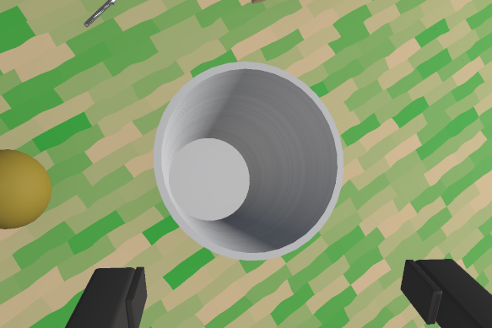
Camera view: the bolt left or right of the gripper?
left

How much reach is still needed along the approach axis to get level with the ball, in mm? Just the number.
75

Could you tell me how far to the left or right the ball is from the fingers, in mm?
left 111

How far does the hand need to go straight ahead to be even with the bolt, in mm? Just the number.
160

